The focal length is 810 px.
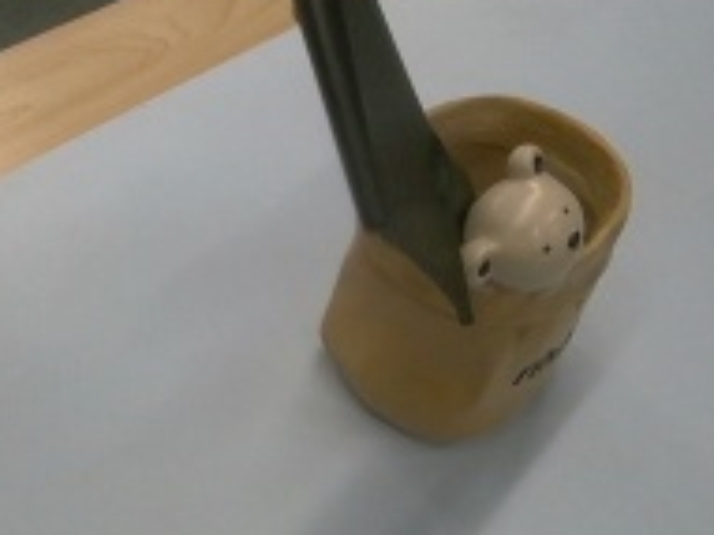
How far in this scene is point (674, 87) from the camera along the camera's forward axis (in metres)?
0.403

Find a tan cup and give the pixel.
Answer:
(484, 301)

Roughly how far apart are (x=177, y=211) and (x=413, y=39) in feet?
0.535

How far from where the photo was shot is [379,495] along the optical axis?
0.803ft

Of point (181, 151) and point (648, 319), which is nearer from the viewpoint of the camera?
point (648, 319)

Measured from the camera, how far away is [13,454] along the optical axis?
9.32 inches

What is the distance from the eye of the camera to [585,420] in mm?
273

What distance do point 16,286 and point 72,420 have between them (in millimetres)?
60

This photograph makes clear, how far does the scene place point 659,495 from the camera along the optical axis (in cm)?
25.8

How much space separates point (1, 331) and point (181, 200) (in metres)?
0.085

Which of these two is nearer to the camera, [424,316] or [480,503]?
[424,316]

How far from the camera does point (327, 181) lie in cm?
33.1

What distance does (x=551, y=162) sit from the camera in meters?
0.258

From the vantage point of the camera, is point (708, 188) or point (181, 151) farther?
point (708, 188)

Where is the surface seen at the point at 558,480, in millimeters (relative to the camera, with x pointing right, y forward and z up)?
(62, 257, -66)

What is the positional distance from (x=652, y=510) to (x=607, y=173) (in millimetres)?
104

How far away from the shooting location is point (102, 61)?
1.305 feet

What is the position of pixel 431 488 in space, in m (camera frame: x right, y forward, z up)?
(0.022, 0.249, -0.067)
